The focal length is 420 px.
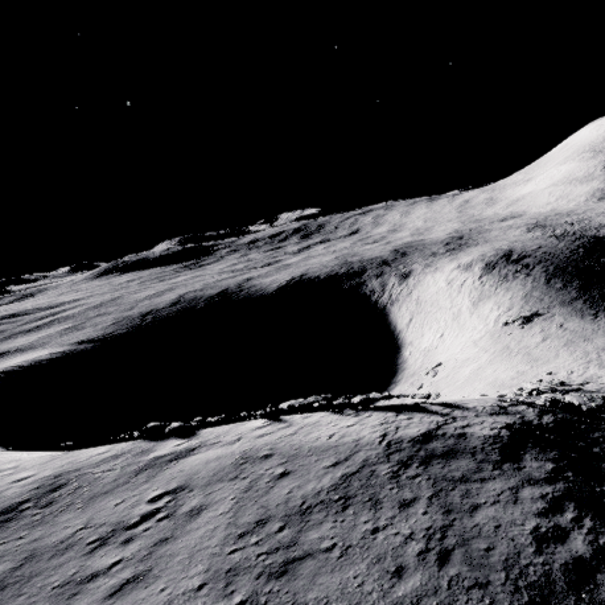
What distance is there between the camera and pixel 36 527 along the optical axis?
14.3m

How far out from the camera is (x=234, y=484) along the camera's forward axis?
14.6 metres

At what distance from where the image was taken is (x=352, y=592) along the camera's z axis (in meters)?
9.85

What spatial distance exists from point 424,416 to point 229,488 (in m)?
8.89

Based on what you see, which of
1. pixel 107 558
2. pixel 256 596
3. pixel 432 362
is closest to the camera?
pixel 256 596

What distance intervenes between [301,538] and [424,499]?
12.3 ft

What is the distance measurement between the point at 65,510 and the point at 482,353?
55798 mm

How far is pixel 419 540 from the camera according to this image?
436 inches

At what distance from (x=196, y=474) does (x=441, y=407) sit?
11365mm

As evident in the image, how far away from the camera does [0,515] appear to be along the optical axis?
15444 mm

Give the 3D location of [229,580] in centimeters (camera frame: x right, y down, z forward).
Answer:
(-180, 681, 1060)

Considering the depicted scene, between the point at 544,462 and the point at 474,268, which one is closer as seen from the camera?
the point at 544,462

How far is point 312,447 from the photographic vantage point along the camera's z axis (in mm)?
16367

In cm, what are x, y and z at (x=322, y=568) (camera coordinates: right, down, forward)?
(50, 650, 1060)

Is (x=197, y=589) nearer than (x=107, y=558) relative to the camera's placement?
Yes

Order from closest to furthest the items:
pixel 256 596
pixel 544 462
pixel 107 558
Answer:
1. pixel 256 596
2. pixel 107 558
3. pixel 544 462

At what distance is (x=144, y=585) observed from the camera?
10.9 m

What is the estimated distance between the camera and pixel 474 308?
230 ft

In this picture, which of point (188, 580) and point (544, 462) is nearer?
point (188, 580)

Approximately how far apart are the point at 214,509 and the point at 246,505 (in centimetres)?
102

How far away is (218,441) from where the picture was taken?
60.5 feet

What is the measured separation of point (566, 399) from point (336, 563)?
1761cm

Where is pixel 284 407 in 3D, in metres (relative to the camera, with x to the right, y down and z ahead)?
(-0.92, 5.41, 22.00)
